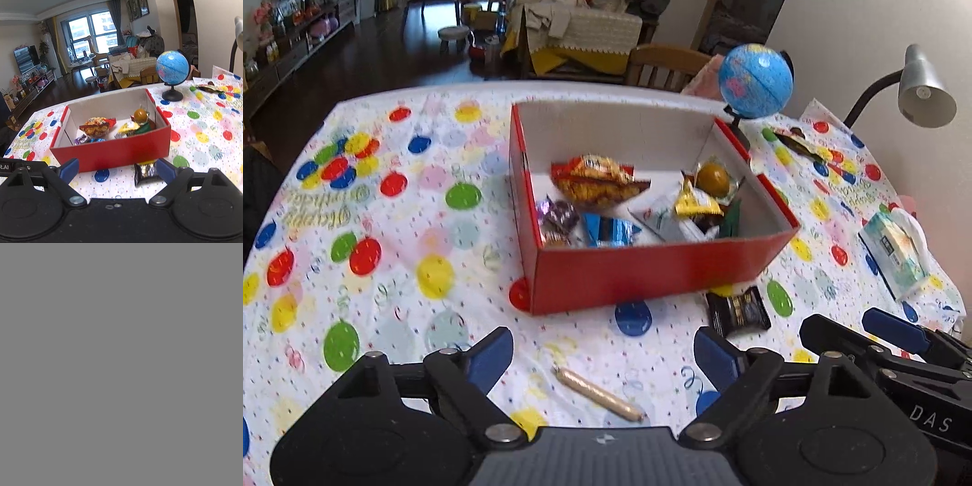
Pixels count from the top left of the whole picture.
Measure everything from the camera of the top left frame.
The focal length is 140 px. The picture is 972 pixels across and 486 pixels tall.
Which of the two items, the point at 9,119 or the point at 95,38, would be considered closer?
the point at 9,119

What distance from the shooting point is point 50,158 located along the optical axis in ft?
1.299

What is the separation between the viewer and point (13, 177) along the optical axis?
6.5 centimetres

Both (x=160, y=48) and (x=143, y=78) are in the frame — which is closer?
(x=143, y=78)

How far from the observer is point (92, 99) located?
44.5 cm

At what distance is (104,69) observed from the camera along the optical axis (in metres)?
3.070

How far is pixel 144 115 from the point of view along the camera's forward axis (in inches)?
14.45

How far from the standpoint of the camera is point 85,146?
27.6 centimetres

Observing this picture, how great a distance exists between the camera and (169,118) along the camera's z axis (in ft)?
1.513

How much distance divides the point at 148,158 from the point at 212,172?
0.259 meters

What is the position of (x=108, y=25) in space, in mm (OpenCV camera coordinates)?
(-436, -3313, 3935)

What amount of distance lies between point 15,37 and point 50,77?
1.751 metres

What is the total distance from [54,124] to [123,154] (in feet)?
1.285

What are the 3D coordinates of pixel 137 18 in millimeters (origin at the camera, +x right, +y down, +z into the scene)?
(399, -2429, 2596)

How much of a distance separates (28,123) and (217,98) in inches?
36.70

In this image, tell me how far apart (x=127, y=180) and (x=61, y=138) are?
0.660ft

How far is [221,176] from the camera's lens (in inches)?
2.75

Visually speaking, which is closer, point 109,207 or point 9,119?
point 109,207

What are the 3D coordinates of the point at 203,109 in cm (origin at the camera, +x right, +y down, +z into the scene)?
(31.4, -4.7, 46.4)

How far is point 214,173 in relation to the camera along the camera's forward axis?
0.241 ft

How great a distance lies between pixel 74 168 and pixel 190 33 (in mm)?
5558

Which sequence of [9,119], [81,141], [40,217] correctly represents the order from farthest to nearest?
[9,119]
[81,141]
[40,217]

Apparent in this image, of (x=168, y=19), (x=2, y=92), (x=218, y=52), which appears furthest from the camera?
(x=2, y=92)
